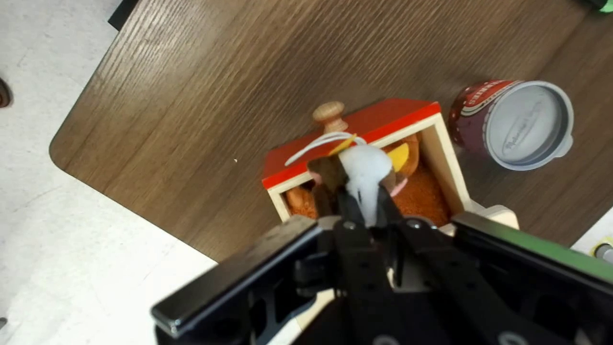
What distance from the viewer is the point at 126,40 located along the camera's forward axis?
0.28 m

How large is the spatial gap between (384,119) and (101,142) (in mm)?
235

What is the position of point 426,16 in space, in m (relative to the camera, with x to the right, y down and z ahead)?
(0.098, -0.129, 0.289)

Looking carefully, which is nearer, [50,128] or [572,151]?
[572,151]

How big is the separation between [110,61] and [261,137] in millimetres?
133

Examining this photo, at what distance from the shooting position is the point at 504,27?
295mm

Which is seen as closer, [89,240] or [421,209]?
[421,209]

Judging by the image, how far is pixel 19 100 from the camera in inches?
36.06

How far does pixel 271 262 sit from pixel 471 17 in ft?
0.93

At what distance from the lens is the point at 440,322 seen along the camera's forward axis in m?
0.08

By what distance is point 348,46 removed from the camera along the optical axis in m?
0.29

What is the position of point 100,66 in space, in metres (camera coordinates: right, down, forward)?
(-0.164, -0.085, 0.280)

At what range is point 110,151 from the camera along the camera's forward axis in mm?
301

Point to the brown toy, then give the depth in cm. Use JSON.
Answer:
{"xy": [330, 174], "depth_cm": 17.2}

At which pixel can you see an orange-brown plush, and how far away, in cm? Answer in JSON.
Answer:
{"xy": [422, 201], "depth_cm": 24.3}

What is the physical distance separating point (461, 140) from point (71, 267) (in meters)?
1.19

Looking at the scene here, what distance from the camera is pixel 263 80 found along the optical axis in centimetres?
29.4

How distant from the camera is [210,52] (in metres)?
0.28

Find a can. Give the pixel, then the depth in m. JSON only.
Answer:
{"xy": [531, 126], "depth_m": 0.262}

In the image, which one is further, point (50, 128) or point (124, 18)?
point (50, 128)
